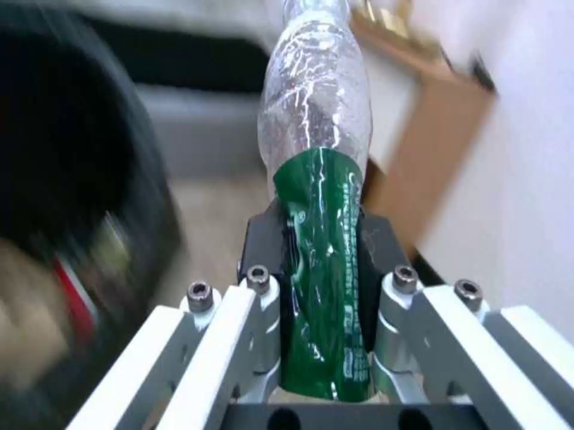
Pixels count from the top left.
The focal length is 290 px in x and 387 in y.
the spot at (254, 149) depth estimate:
91.5 cm
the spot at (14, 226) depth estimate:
34.6 cm
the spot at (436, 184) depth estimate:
78.0 cm
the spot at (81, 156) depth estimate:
34.5 cm
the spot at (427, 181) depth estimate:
73.9 cm
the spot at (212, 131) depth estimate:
78.9 cm
